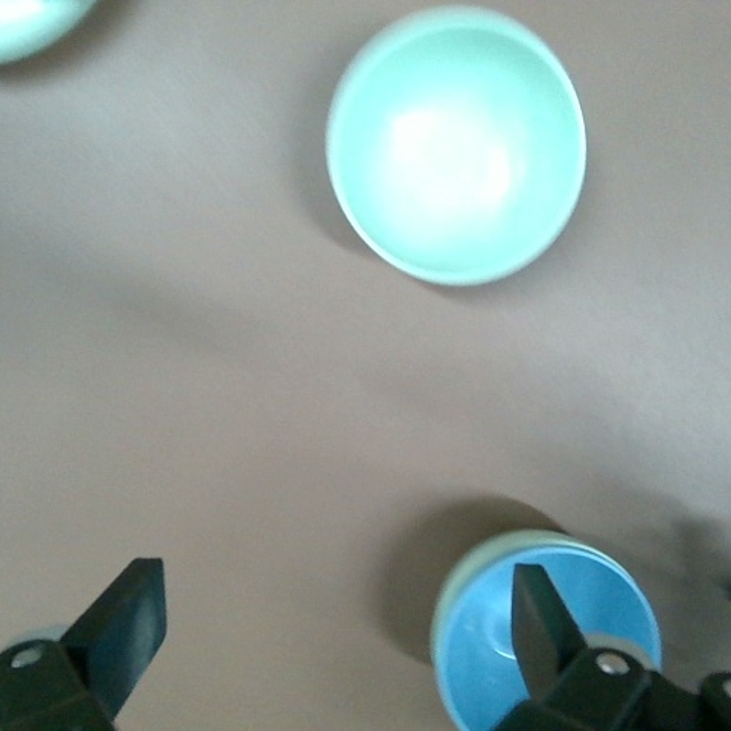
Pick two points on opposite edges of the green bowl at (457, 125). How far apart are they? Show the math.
Real size ≈ 13.4 cm
Opposite edges: (365, 238), (550, 52)
Size in the image = sqrt((550 - 365)^2 + (238 - 52)^2) = 262 px
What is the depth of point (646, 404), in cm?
39.2
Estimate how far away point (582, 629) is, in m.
0.388
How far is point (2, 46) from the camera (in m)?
0.328
